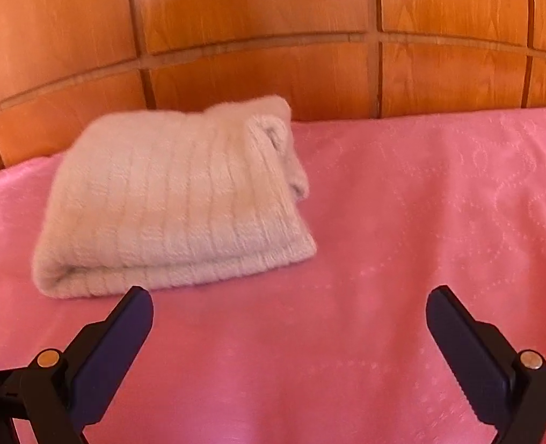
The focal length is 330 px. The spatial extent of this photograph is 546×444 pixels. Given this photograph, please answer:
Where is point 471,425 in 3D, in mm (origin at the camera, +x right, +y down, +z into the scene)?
(98, 106, 122)

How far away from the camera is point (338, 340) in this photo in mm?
181

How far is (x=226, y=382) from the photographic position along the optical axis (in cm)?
16.6

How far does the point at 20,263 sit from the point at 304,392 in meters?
0.274

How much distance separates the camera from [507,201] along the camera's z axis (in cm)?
26.4

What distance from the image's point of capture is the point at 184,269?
21.6 centimetres

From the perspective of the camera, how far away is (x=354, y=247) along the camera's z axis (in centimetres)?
24.4

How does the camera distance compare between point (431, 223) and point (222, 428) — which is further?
point (431, 223)

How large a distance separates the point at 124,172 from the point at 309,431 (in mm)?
224

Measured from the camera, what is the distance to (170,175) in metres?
0.247

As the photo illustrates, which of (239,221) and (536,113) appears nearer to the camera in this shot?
(239,221)

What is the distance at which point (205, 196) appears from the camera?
0.232 metres

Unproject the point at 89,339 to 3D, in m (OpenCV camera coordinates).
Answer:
(-0.050, 0.033, 0.077)

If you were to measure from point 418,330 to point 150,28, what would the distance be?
53.6cm

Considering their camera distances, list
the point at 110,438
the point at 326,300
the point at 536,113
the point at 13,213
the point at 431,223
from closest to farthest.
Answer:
the point at 110,438 → the point at 326,300 → the point at 431,223 → the point at 13,213 → the point at 536,113

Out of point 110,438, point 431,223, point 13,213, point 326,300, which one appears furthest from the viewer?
point 13,213

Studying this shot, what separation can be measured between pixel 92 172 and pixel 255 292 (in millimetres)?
162

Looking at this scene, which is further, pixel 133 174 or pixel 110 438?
pixel 133 174

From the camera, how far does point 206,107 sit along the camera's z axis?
509 millimetres

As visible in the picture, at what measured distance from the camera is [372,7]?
0.442m

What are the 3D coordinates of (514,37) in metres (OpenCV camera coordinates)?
(0.491, -0.368, 0.463)

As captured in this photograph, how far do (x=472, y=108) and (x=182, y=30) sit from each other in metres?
0.545

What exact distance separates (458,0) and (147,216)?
61.6 centimetres
